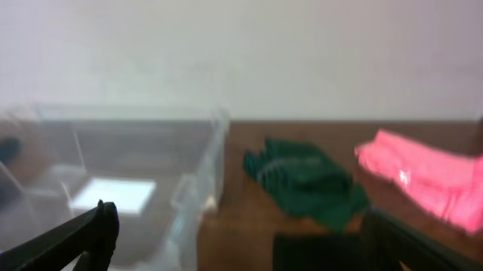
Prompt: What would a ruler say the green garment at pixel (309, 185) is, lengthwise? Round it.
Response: Approx. 18 centimeters

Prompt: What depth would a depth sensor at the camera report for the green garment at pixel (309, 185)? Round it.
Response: Approx. 36 centimeters

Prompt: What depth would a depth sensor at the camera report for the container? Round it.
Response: Approx. 42 centimeters

